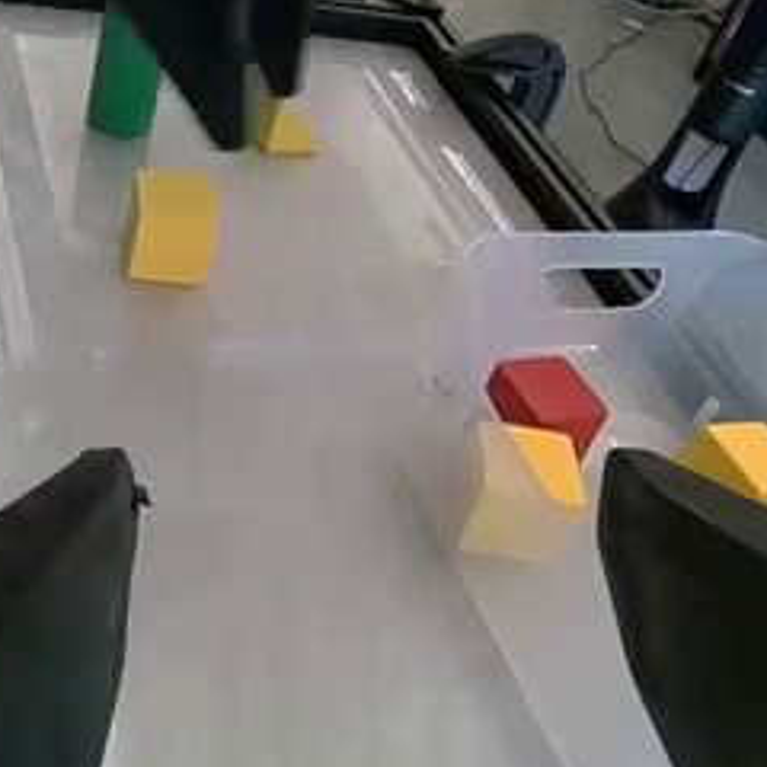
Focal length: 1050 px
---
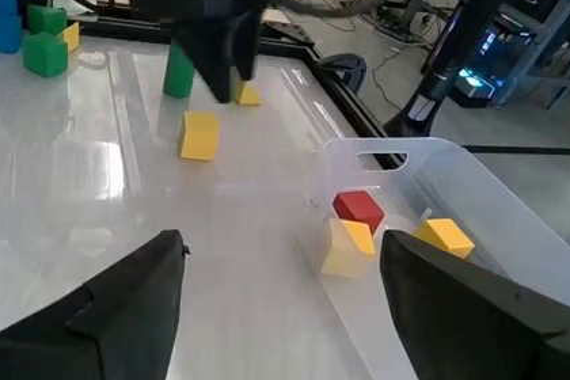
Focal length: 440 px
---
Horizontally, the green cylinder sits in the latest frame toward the left.
